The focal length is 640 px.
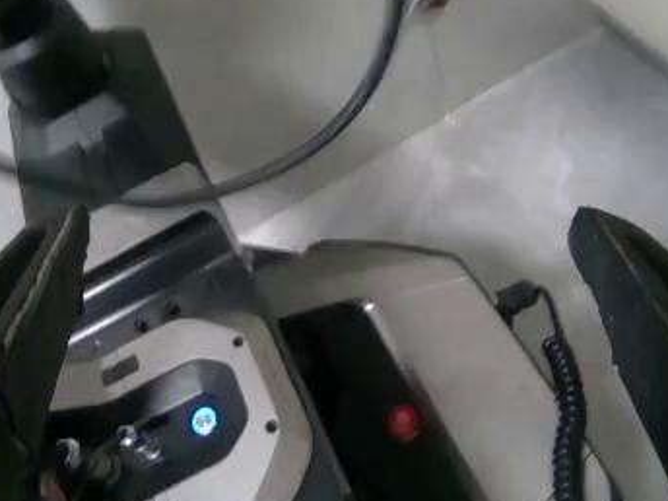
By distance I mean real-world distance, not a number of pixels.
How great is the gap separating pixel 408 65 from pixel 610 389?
0.487 m

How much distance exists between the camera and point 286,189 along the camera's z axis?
989mm

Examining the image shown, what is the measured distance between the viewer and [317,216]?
3.352 ft

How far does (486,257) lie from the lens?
0.891 meters

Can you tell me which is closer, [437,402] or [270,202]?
[437,402]

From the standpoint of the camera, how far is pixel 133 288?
540mm

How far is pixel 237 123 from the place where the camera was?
0.843m

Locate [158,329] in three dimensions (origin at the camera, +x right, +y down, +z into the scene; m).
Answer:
(-0.148, 0.066, 0.525)

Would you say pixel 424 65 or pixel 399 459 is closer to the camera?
pixel 399 459

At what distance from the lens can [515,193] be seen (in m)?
0.921

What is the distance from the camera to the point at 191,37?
0.720 metres

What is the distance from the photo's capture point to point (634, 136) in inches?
35.51

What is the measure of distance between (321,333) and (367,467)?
164 mm

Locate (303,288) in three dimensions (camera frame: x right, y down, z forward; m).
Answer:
(-0.040, 0.048, 0.808)

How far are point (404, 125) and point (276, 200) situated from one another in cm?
22.9

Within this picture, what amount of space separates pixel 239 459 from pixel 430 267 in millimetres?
386

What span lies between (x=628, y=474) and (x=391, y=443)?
0.265 metres

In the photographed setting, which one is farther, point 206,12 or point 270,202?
point 270,202

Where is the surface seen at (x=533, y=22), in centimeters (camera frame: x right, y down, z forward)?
(27.9, -32.2, 91.4)

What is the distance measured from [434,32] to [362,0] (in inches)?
5.13

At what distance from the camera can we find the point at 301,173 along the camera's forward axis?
0.979m
